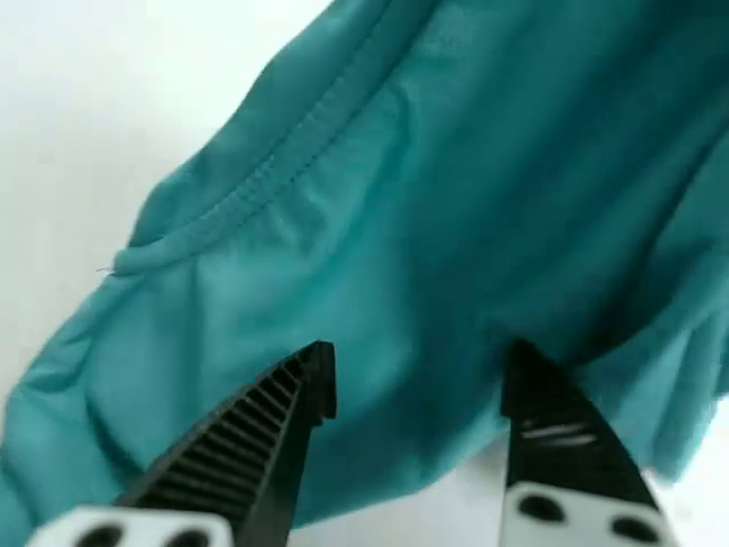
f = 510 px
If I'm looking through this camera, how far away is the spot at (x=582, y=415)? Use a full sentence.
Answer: Along the camera's viewing axis, the spot at (x=582, y=415) is 9.5 cm out.
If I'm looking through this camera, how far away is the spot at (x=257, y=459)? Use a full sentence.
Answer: Along the camera's viewing axis, the spot at (x=257, y=459) is 9.0 cm out.
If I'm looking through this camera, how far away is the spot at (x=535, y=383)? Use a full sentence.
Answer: Along the camera's viewing axis, the spot at (x=535, y=383) is 10.6 cm out.
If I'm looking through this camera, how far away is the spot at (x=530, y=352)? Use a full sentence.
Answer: Along the camera's viewing axis, the spot at (x=530, y=352) is 11.8 cm out.
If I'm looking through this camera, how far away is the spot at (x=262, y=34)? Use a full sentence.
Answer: Along the camera's viewing axis, the spot at (x=262, y=34) is 26.8 cm out.
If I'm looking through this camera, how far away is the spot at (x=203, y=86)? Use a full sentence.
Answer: Along the camera's viewing axis, the spot at (x=203, y=86) is 25.0 cm out.
